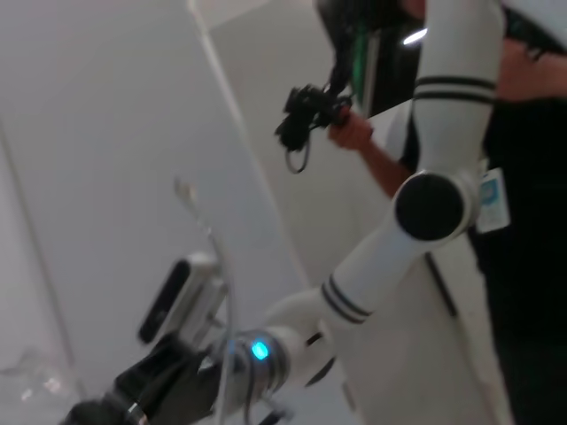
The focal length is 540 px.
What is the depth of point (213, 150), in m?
0.88
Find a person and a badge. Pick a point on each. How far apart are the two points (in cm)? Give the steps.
Person: pixel (531, 229), depth ≈ 92.4 cm
Badge: pixel (494, 198), depth ≈ 96.9 cm
Difference in the image plane ≈ 6.9 cm
Depth difference = 96.9 - 92.4 = 4.5 cm
Distance = √(difference in the image plane² + depth difference²) = √(6.9² + 4.5²) = 8.2 cm
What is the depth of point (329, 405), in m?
0.81
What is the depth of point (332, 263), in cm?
192.6
